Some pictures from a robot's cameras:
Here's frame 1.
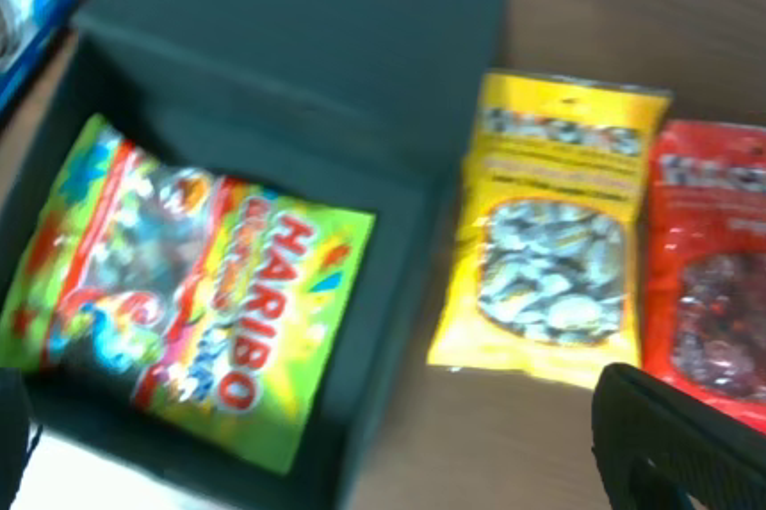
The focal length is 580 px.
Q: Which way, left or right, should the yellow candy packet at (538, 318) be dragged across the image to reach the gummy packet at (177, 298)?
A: Left.
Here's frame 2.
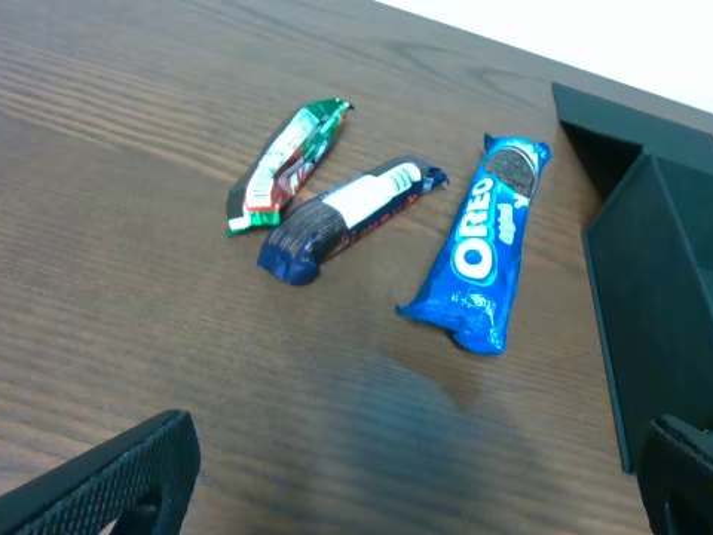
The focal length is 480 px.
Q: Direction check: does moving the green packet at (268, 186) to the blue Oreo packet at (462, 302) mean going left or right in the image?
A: Right.
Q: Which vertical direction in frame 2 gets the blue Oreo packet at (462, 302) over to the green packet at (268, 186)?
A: Up.
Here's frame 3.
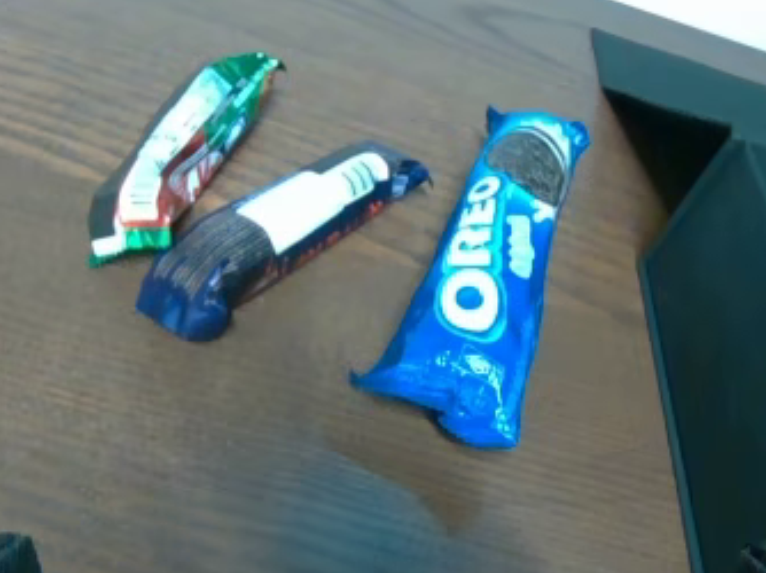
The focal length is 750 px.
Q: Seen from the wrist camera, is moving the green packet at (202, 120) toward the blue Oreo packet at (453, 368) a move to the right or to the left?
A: Right.
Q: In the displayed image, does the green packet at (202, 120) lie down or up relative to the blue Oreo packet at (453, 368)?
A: Up.
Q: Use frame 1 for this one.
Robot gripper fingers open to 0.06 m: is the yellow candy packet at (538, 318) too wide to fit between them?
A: Yep.
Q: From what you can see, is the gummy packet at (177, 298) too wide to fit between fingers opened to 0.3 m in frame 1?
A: Nope.
